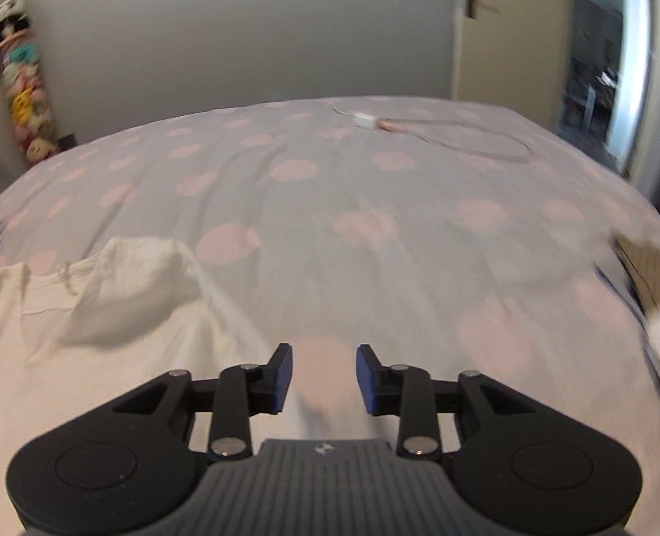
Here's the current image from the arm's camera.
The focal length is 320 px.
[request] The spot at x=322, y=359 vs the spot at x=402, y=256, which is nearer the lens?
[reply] The spot at x=322, y=359.
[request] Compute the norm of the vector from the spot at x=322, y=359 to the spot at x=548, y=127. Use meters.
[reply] About 2.131 m.
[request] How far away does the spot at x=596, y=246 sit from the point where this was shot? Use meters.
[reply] About 0.315 m.
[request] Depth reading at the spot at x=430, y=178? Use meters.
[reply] About 0.433 m.
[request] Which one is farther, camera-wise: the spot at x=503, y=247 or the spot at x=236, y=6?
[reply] The spot at x=236, y=6.
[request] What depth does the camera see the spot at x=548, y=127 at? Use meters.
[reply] About 1.565 m.
